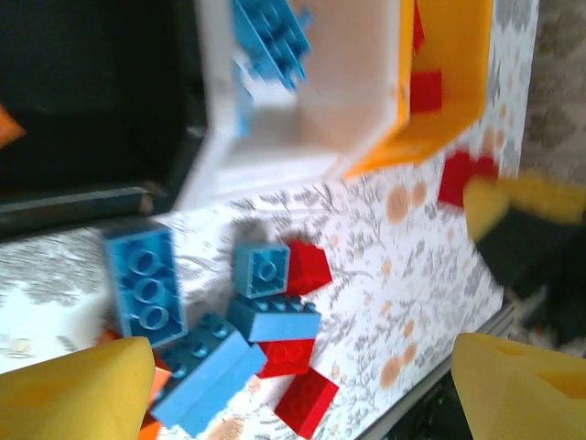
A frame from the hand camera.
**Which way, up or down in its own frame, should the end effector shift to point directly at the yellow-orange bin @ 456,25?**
up

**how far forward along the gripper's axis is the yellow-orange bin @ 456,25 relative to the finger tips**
around 24.6 cm

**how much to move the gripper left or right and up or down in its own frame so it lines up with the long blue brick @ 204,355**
5.6 cm to the left, 9.2 cm down

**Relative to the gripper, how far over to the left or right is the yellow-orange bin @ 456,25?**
12.3 cm to the right

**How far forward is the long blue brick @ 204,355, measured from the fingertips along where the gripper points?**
around 8.5 cm

